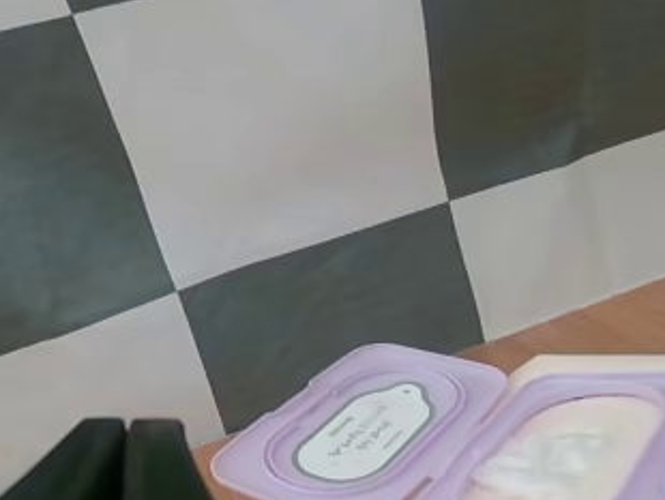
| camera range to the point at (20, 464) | 44.3 centimetres. |
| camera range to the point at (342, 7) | 38.9 centimetres. |
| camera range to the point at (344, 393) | 33.1 centimetres. |
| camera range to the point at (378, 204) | 45.8 centimetres. |
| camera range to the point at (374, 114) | 42.7 centimetres. |
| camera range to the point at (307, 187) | 44.4 centimetres. |
